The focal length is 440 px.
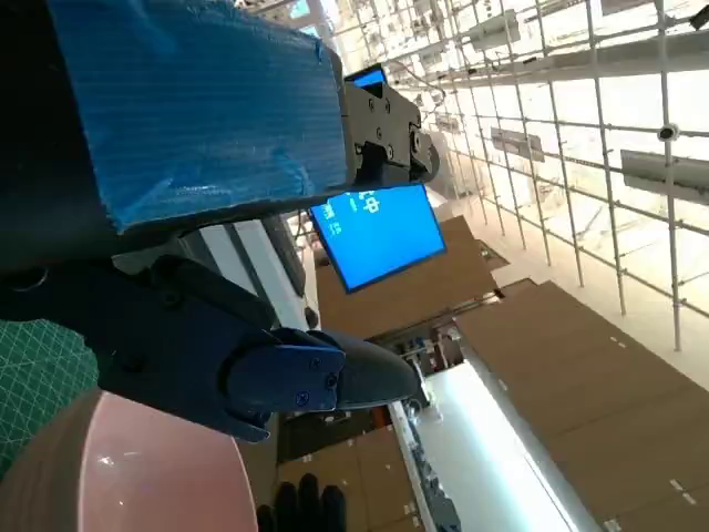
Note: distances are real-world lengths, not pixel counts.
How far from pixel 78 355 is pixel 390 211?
1.037 meters

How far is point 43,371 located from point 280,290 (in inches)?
32.61

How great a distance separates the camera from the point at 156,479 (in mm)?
293

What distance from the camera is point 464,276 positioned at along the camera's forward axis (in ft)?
10.403

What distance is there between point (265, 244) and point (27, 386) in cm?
82.1

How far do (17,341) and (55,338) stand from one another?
0.035m

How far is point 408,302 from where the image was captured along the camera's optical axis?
315.3 centimetres

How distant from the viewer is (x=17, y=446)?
255 mm

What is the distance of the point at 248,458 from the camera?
2.100 metres

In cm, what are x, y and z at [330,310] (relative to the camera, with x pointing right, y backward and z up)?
(-16.1, -314.1, -30.3)

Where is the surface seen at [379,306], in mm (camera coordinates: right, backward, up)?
(190, -3143, -271)

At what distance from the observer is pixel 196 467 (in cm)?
30.8

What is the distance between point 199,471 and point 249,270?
80.8 cm

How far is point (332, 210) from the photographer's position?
124.7 centimetres

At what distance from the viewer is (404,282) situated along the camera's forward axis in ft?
10.381

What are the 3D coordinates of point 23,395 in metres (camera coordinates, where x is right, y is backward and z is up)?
(-0.207, -0.271, -0.080)

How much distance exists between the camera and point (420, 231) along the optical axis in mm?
1324
